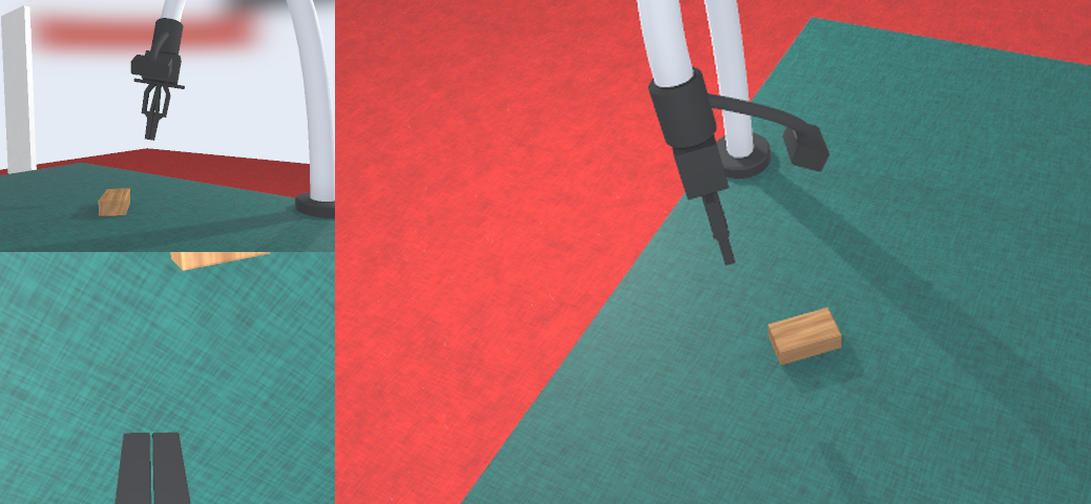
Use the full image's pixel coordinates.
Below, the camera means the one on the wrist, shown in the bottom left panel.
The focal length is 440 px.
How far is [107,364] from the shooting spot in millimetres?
263

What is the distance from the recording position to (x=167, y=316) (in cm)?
25.8

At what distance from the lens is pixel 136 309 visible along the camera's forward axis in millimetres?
251

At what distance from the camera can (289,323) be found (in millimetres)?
278

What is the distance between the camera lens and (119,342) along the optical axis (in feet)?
0.848

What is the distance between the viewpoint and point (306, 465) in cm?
33.9

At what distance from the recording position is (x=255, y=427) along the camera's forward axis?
0.311 meters

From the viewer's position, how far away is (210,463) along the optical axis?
0.318m
